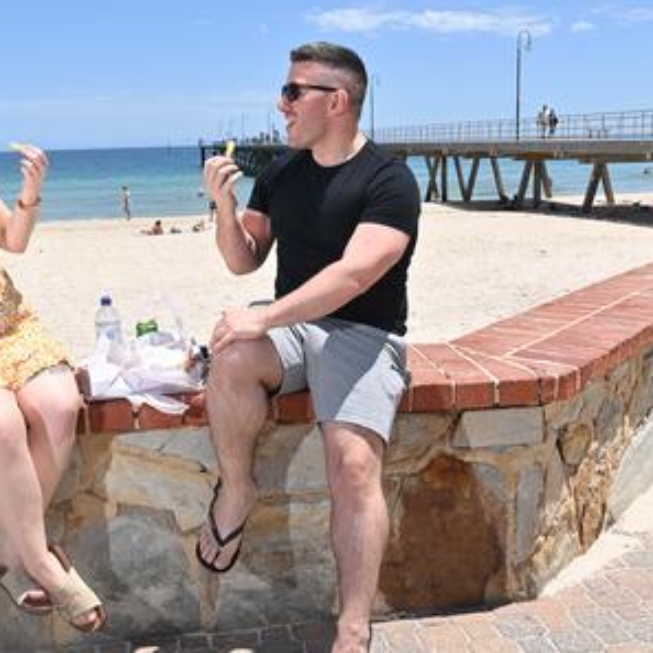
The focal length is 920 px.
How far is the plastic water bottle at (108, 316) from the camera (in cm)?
248.6
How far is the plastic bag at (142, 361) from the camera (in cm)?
229.7
